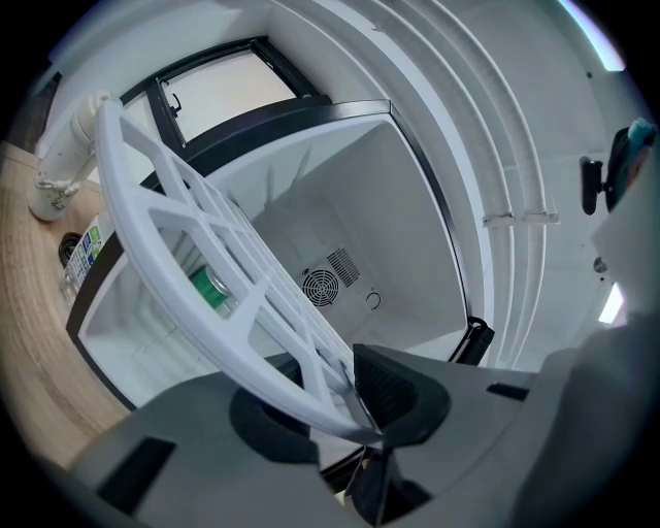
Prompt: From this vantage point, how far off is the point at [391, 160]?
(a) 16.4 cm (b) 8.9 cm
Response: a

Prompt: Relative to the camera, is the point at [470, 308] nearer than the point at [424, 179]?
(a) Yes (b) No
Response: b

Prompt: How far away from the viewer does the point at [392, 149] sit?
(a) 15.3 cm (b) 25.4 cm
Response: a

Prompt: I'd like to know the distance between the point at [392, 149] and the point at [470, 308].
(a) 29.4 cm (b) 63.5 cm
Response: a

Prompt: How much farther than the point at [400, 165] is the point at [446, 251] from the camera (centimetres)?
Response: 2.7 cm

